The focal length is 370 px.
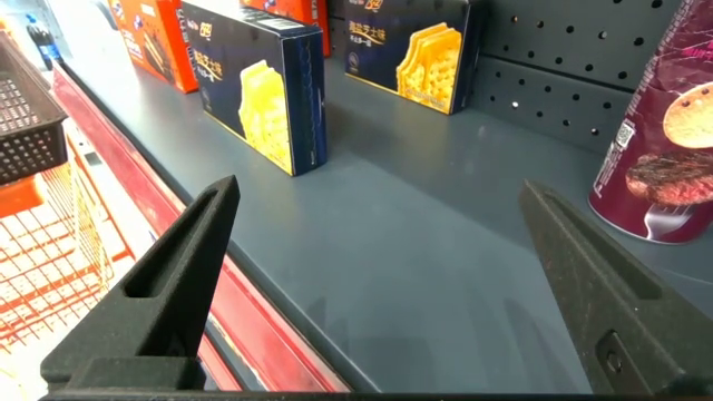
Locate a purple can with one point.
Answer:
(658, 133)

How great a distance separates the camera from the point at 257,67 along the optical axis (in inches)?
10.15
